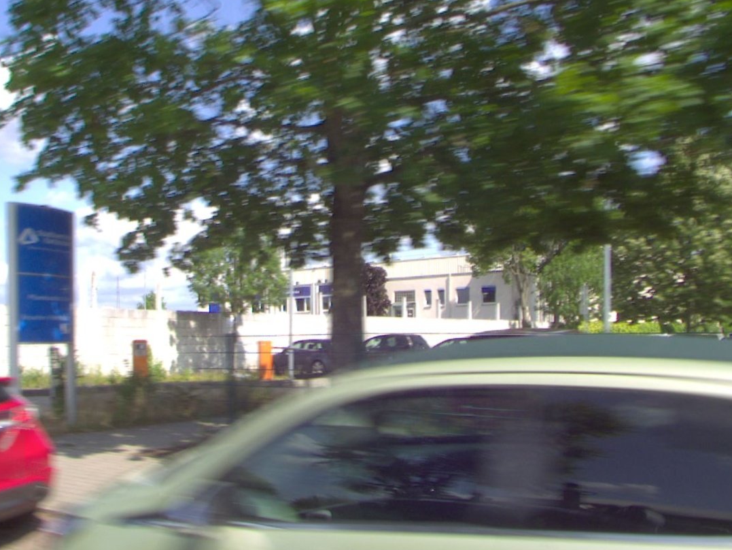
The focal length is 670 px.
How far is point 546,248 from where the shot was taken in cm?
970

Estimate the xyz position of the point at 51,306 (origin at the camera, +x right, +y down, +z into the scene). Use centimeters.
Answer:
(-472, 44, 959)

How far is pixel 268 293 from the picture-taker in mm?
24242

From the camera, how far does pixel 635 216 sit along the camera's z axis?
360 inches

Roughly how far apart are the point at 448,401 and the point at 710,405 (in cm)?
66

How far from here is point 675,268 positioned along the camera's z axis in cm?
2249

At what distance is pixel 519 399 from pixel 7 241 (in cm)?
910

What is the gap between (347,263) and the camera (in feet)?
28.3

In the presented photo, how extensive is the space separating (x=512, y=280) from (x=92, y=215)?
39.9m

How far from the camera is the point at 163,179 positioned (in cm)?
736

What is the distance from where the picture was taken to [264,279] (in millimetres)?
23037

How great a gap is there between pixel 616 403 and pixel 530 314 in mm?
52380

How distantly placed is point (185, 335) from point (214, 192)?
14.5 m

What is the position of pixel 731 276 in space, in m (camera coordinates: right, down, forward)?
(11.14, 0.11, 21.93)

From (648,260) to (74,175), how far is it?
20117 mm

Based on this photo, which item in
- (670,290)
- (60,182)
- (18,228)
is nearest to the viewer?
(60,182)

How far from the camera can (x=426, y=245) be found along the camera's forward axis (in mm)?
11081

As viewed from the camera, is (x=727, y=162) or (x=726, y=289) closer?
(x=727, y=162)

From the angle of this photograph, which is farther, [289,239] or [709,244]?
[709,244]

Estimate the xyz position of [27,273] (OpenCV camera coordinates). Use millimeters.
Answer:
(-4943, -41, 9331)

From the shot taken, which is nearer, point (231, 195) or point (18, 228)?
point (18, 228)

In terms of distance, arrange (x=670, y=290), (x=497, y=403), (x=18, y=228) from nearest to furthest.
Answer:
1. (x=497, y=403)
2. (x=18, y=228)
3. (x=670, y=290)

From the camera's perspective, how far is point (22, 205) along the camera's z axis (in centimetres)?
936
